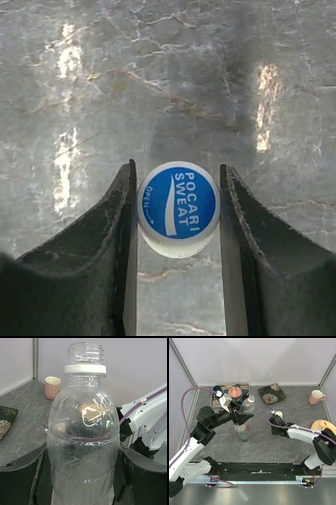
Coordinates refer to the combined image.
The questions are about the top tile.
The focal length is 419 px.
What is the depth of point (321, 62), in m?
0.159
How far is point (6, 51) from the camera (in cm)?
16.3
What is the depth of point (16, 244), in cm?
18.2
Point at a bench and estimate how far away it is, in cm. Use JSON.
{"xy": [276, 21], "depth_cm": 15.6}
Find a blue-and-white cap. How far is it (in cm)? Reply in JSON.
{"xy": [178, 205], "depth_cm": 13.7}
